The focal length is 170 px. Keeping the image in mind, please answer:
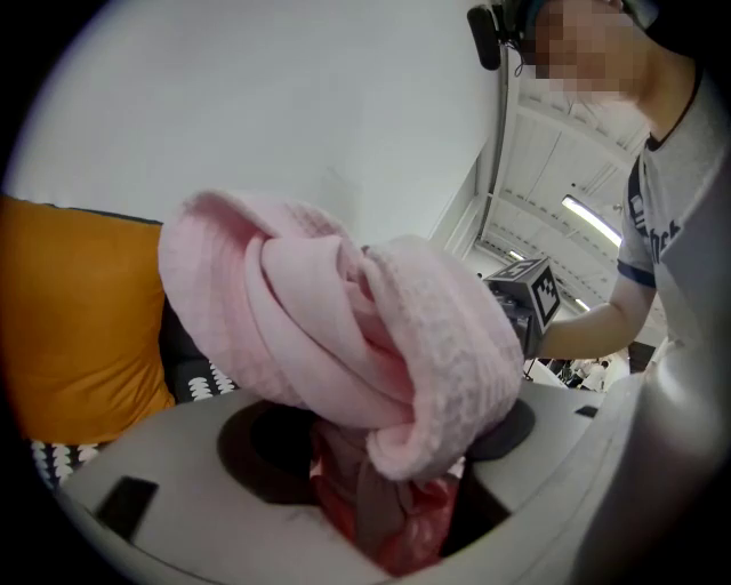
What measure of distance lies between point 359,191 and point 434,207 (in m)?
0.820

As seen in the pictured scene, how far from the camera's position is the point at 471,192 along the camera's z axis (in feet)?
7.840

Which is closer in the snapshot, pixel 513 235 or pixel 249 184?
pixel 249 184

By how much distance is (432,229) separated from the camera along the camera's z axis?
137.5 cm

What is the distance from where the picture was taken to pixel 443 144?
2.612 feet

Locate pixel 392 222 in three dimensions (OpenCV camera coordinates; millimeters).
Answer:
(107, -352, 854)

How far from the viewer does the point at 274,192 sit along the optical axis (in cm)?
37.0

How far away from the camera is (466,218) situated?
9.014 feet

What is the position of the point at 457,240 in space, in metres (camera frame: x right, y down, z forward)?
(1.532, -0.890, 2.840)

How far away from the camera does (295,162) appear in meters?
0.364

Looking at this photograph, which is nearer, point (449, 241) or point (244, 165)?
point (244, 165)

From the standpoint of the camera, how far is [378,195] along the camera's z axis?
66.9cm

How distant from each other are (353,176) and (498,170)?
265.8 cm

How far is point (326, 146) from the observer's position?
0.393m

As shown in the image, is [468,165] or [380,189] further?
[468,165]

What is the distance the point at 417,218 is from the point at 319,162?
2.589 feet

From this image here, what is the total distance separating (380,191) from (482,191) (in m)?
2.841
